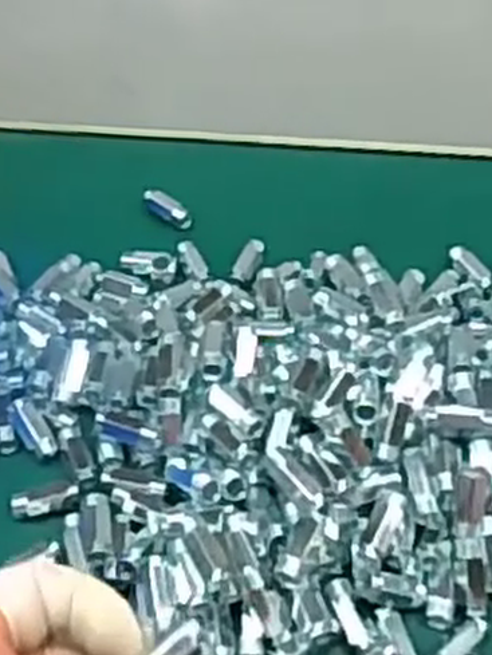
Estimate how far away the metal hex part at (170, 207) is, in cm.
54.6
